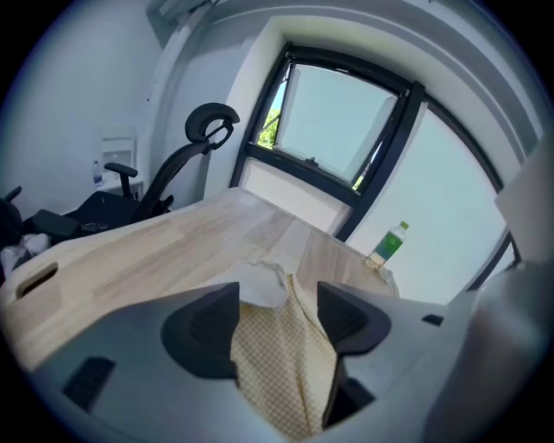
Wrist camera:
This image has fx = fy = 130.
depth from camera for the spot at pixel (289, 264)
A rough figure will do.
Roughly 29 cm
At what distance from the camera does the spot at pixel (351, 273) appear? A rough figure will do.
Roughly 34 cm
How far is the spot at pixel (391, 176) from me, looking through this camera? A rough figure will do.
Roughly 62 cm
